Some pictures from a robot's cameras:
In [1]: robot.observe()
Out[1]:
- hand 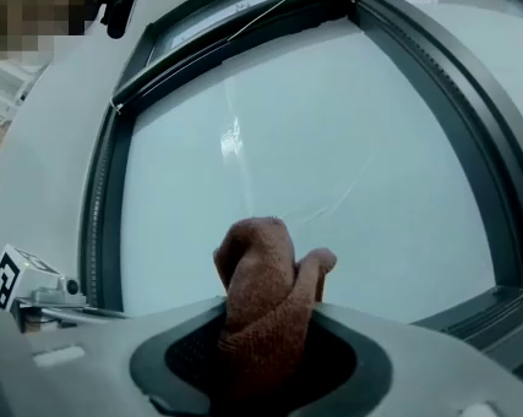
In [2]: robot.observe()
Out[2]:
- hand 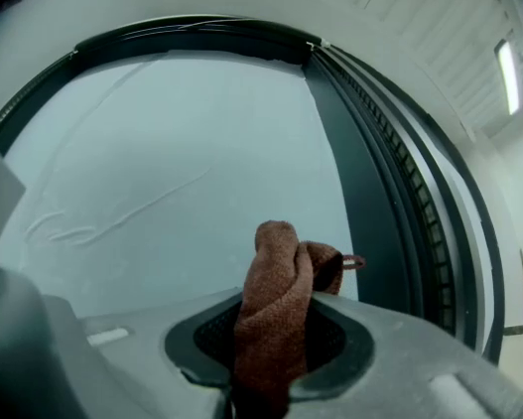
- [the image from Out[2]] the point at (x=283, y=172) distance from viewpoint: 163 millimetres.
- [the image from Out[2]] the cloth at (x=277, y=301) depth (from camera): 70 millimetres.
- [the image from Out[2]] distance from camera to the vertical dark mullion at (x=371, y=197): 126 millimetres.
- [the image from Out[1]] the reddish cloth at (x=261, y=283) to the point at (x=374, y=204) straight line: 267 millimetres.
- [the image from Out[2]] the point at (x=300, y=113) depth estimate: 227 millimetres.
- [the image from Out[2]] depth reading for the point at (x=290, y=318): 67 millimetres.
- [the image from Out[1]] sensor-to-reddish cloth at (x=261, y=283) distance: 77 millimetres.
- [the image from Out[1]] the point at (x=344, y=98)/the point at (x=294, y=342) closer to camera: The point at (x=294, y=342).
